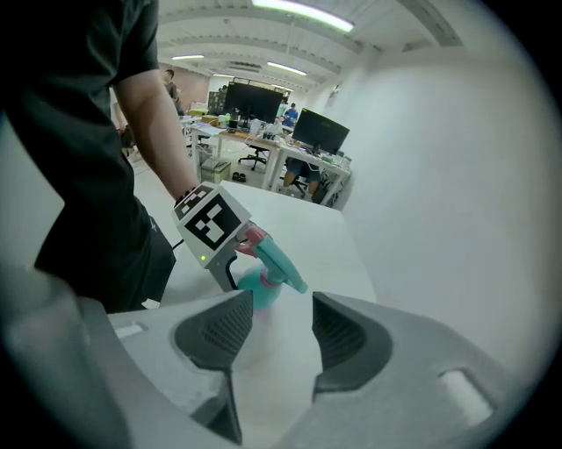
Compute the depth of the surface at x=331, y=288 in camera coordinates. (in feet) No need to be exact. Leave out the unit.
1

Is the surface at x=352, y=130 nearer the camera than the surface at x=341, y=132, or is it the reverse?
surface at x=341, y=132

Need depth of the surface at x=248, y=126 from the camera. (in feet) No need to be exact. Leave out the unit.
4

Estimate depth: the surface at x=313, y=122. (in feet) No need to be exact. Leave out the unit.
4

